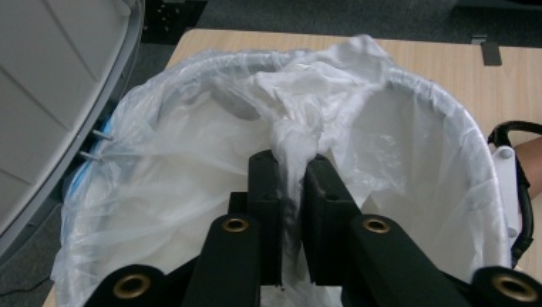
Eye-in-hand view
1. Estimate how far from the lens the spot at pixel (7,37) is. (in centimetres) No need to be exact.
11 cm.
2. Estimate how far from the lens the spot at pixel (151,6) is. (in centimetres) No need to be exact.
154 cm.
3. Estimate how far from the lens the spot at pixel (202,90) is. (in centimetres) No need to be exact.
21 cm.
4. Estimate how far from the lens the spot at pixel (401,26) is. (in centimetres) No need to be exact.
133 cm.
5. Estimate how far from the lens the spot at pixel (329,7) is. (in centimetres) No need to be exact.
144 cm.
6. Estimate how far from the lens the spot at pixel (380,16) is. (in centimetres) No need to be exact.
138 cm.
